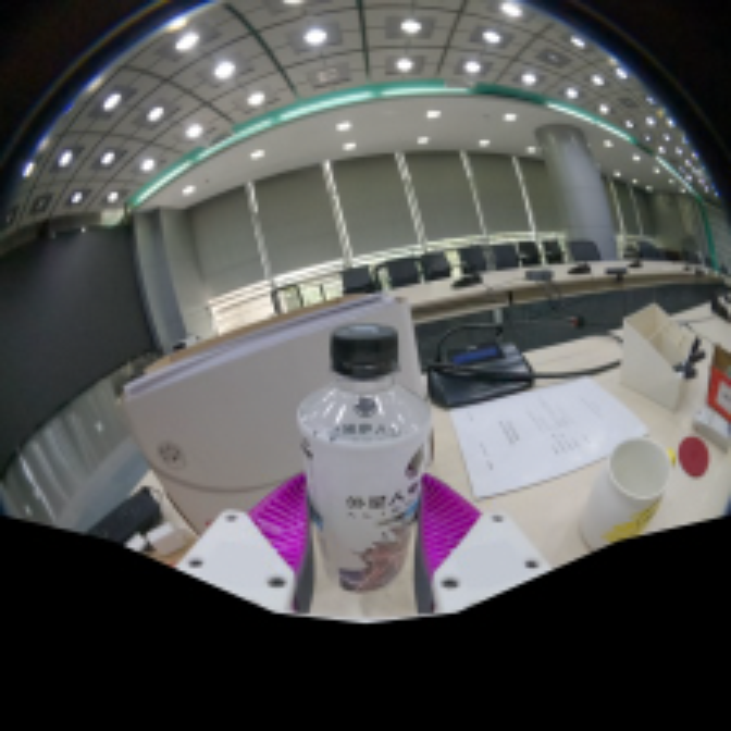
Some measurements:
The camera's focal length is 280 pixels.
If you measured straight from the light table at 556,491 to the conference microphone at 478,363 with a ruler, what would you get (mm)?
308

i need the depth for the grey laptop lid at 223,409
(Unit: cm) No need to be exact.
23

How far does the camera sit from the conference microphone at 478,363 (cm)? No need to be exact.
52

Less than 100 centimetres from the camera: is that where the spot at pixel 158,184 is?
no

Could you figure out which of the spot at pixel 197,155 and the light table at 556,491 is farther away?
spot at pixel 197,155

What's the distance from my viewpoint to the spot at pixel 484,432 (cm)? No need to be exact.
39

